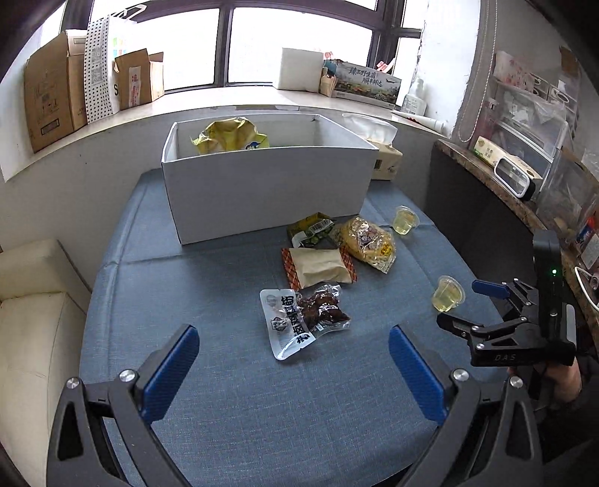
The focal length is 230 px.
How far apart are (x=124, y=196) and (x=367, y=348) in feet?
2.00

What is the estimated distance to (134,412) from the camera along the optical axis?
4.5 centimetres

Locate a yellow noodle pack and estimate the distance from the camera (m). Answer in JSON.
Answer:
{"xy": [369, 239], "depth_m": 0.304}

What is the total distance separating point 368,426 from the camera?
0.16 m

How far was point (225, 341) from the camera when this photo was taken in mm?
204

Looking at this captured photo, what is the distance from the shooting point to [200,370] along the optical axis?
0.593 feet

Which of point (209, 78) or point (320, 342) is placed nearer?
point (320, 342)

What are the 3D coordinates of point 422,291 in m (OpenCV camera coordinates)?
(0.171, 0.043, 0.275)

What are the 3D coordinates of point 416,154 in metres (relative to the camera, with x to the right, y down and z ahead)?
(0.383, -0.335, 0.602)

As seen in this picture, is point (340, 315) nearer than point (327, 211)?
Yes

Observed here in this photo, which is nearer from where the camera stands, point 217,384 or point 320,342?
point 217,384

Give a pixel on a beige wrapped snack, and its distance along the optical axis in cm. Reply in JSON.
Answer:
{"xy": [318, 268], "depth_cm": 26.0}

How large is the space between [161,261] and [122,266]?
0.199ft

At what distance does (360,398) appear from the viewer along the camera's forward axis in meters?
0.18

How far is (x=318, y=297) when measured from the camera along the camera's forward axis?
0.763ft

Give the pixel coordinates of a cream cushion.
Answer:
(33, 306)

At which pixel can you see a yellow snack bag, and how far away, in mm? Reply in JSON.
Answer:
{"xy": [232, 136], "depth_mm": 239}

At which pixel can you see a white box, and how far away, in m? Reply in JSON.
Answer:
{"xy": [261, 195], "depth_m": 0.276}

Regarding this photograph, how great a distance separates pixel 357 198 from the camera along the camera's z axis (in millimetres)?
346

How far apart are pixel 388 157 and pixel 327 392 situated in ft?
1.52

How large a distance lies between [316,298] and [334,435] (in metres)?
0.14

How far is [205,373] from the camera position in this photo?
0.18 metres

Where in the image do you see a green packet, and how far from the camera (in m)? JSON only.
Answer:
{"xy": [310, 228], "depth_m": 0.285}
